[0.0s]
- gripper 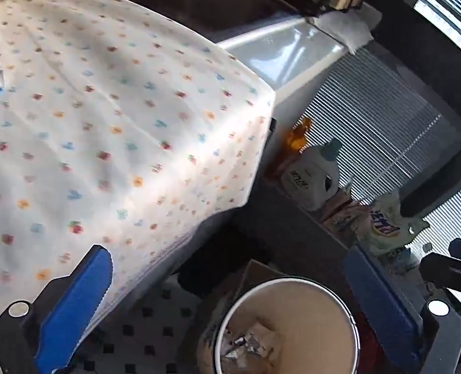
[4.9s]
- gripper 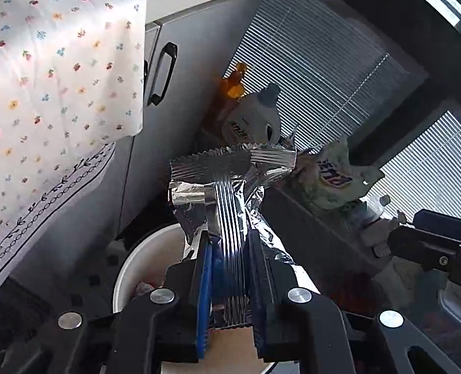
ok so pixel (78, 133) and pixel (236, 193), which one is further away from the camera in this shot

Pixel (78, 133)

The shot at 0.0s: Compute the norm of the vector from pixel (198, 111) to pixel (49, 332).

0.207 meters

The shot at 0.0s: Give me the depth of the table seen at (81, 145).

0.194 meters

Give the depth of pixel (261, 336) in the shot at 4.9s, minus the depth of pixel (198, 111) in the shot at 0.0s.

-0.169 meters

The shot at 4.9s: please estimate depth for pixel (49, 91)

0.202 meters

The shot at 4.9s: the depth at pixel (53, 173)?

0.288 meters

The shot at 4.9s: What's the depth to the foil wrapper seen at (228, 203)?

0.124 meters

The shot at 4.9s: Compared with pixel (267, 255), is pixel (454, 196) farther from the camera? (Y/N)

Y

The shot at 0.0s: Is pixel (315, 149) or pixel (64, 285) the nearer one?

Pixel (64, 285)

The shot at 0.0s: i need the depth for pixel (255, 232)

1.157 meters

